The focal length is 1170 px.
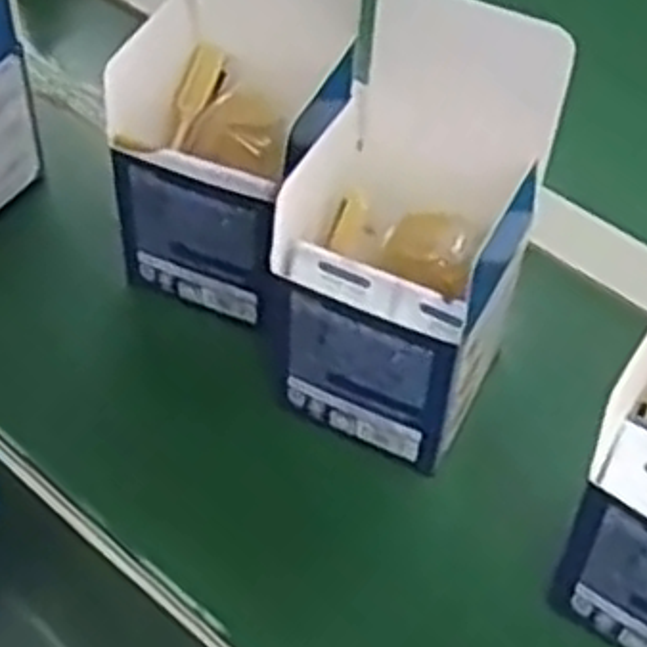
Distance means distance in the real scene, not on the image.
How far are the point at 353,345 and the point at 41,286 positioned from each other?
0.20m

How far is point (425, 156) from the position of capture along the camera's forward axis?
0.48 m

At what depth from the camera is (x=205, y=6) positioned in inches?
20.59

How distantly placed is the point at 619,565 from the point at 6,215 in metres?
0.33

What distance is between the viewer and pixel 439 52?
45.3 centimetres

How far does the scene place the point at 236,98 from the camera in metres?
0.54

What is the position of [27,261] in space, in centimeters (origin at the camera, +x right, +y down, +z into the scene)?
(-14.8, -3.2, 58.4)

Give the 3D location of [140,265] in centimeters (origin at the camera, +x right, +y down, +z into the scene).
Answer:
(-8.7, -2.8, 55.5)

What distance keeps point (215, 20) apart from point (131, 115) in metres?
0.06

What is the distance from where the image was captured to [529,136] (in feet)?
1.47

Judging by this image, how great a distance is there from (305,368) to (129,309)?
0.13 meters

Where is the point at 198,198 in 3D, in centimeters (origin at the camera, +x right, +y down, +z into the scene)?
(-5.6, -5.6, 51.6)

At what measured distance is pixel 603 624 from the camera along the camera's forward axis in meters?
0.47

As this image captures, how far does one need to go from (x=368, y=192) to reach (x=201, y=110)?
0.10m

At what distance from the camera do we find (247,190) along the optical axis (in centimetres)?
49.8

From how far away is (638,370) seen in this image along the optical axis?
411mm

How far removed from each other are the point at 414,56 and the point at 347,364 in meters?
0.13

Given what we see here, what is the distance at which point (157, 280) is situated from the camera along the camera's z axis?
0.56 meters
